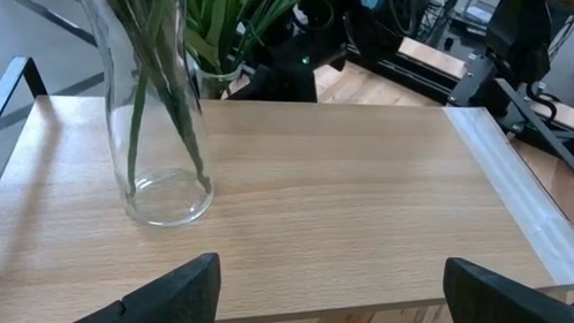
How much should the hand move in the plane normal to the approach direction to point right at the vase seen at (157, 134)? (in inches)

3.5 in left; 1.0 in up.

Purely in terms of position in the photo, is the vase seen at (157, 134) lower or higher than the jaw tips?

Higher.

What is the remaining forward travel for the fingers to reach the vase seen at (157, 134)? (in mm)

106 mm.

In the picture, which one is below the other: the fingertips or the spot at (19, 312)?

The spot at (19, 312).

